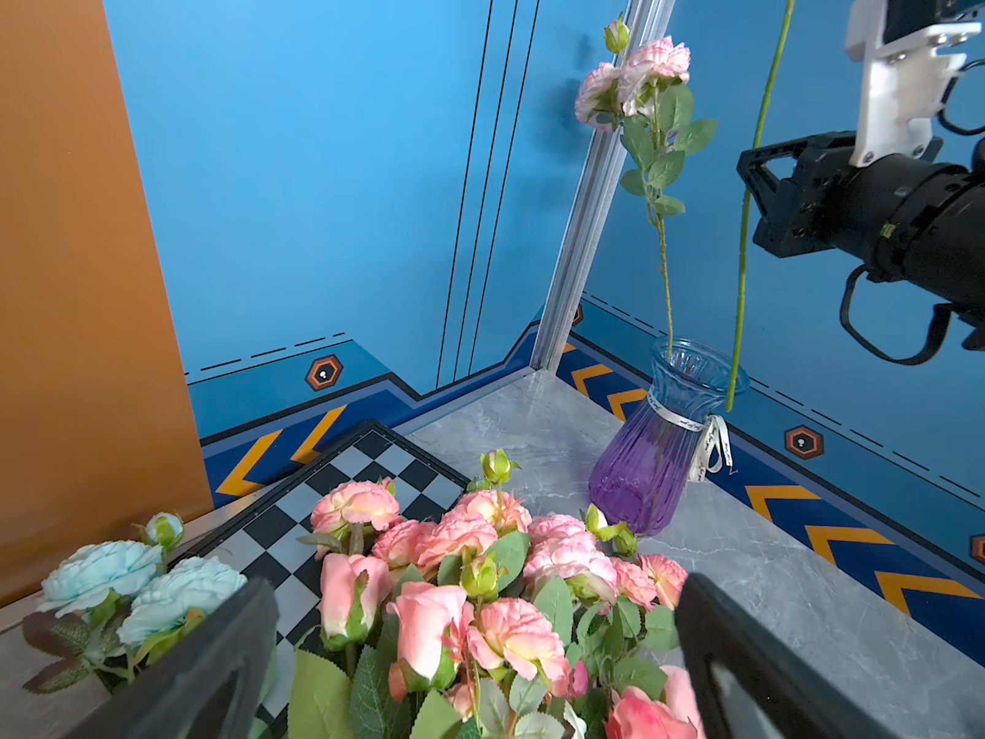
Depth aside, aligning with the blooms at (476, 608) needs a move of 2 millimeters left and 188 millimeters down.
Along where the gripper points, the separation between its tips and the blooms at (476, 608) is 125 millimeters.
